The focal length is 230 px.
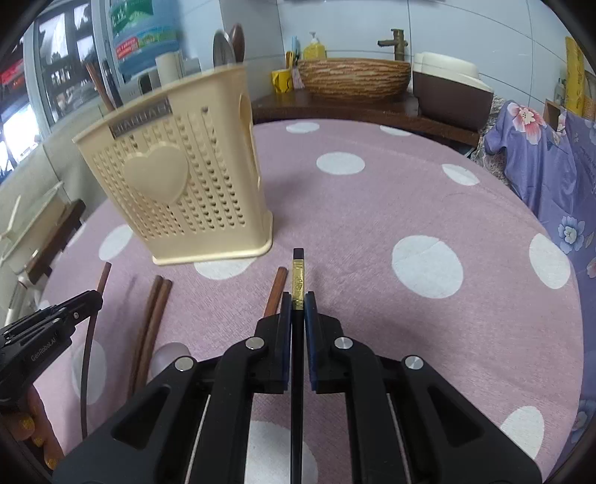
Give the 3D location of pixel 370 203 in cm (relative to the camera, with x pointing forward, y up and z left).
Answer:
(23.7, 4.0, -7.9)

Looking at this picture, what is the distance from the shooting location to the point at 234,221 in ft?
0.577

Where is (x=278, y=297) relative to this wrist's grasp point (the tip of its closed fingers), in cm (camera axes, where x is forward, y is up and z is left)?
(4.0, -0.6, 1.5)

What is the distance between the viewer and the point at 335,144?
1.169ft

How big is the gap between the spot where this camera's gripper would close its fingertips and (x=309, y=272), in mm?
57

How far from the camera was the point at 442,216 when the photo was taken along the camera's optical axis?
21.0 cm

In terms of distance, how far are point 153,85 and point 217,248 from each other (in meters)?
0.720

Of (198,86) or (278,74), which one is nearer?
(198,86)

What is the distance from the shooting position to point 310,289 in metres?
0.173

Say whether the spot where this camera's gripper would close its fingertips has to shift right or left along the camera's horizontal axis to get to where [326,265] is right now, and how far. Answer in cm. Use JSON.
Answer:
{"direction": "right", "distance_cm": 2.4}

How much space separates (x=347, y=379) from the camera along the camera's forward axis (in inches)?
2.41

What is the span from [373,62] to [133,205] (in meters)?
0.636

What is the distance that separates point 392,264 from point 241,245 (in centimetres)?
13.0

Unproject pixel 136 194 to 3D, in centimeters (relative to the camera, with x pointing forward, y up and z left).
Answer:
(14.5, 3.7, 12.6)

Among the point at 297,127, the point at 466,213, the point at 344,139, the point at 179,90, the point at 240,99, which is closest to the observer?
the point at 179,90

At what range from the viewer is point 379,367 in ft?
0.199

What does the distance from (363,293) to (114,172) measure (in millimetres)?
212

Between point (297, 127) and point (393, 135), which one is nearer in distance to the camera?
point (393, 135)

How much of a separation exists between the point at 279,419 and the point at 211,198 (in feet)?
0.518

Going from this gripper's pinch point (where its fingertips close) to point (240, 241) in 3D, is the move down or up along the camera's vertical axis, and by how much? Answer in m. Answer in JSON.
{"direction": "up", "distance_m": 0.036}

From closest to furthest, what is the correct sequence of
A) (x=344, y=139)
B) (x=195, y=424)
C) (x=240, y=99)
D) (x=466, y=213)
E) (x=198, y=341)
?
1. (x=195, y=424)
2. (x=240, y=99)
3. (x=198, y=341)
4. (x=466, y=213)
5. (x=344, y=139)

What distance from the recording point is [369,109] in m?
0.518

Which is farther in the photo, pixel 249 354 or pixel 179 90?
pixel 179 90

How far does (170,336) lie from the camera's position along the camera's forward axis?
6.01 inches

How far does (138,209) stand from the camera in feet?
0.519

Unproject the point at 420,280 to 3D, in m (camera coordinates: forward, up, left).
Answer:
(0.163, -0.032, -0.099)
